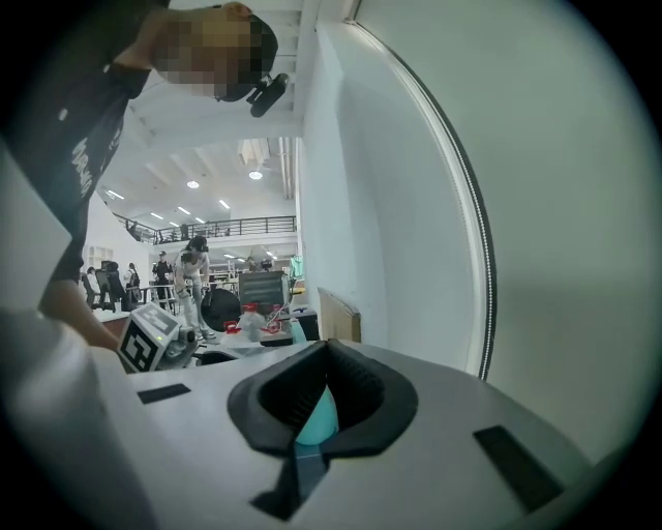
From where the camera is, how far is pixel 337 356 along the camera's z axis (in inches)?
3.65

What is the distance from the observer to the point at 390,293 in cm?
20.5

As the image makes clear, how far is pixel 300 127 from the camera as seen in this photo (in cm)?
141.3

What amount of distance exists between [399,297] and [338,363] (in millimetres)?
139

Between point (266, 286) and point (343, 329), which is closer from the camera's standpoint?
point (343, 329)

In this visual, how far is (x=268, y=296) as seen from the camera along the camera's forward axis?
157.2cm

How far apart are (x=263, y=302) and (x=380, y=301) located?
1582mm

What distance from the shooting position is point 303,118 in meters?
1.31

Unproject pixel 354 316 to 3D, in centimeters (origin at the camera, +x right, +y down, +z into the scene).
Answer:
(4.7, 10.4, 29.0)

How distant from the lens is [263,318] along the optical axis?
1415 millimetres

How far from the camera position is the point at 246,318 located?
1.35 metres

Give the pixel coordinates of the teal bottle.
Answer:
(317, 417)

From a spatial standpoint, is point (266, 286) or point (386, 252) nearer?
point (386, 252)

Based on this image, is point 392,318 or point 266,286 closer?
point 392,318

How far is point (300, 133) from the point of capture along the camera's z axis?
1451mm

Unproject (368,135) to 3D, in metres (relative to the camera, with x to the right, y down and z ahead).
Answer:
(0.069, -0.224, 0.230)

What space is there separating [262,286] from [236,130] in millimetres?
1750

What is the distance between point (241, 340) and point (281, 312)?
455 millimetres
